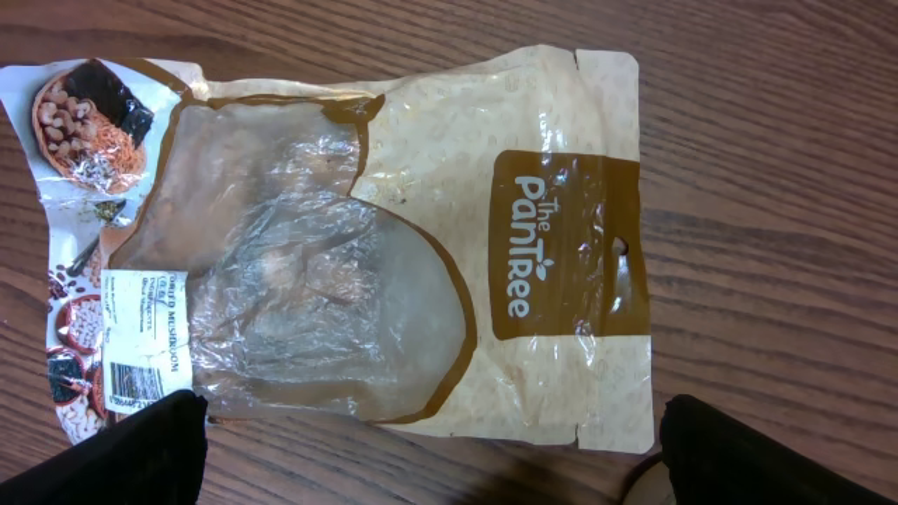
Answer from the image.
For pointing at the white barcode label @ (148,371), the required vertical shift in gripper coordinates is down.
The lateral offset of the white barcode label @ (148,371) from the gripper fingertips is 9.9 cm to the left.
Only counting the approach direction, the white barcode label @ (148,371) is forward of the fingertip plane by 4.8 cm.
